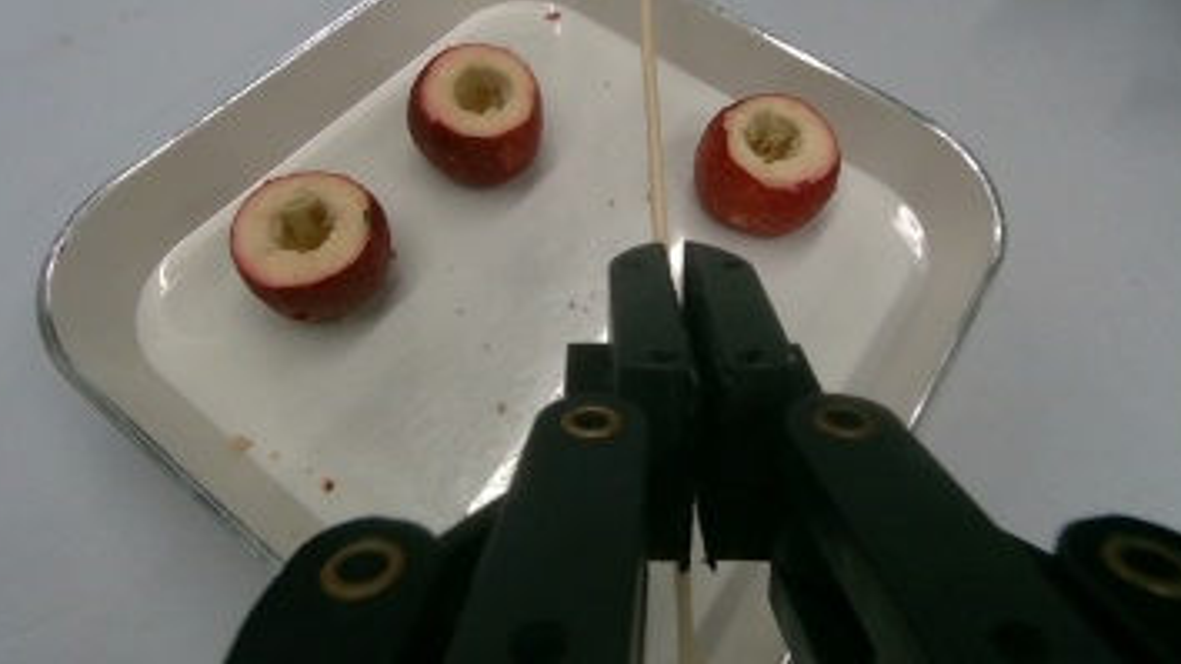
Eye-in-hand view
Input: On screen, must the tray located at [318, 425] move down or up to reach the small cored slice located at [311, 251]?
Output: Up.
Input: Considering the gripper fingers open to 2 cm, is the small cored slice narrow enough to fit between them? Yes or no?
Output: No.
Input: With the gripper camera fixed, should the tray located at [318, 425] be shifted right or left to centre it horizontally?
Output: Right.
